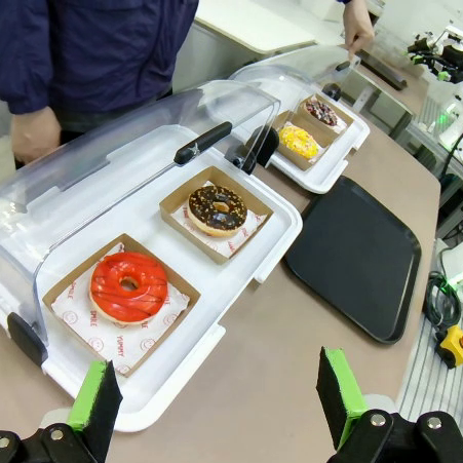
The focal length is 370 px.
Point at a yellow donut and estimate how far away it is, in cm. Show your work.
Location: (294, 138)
Opposite edges: (279, 130), (317, 151)
Size in pixels = √((317 - 279)² + (151 - 130)²) = 43 px
Physical size ≈ 9.2 cm
Depth = focal length × physical size / size in pixels = 370 × 9.2 / 43 = 79.2 cm
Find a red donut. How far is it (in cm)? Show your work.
Location: (129, 281)
Opposite edges: (91, 285), (166, 290)
Size in pixels = √((166 - 91)² + (290 - 285)²) = 75 px
Physical size ≈ 9.1 cm
Depth = focal length × physical size / size in pixels = 370 × 9.1 / 75 = 44.9 cm
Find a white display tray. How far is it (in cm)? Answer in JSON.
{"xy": [152, 387], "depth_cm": 40.1}
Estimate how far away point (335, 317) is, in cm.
55.1
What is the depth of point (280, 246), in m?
0.57
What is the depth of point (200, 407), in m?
0.41
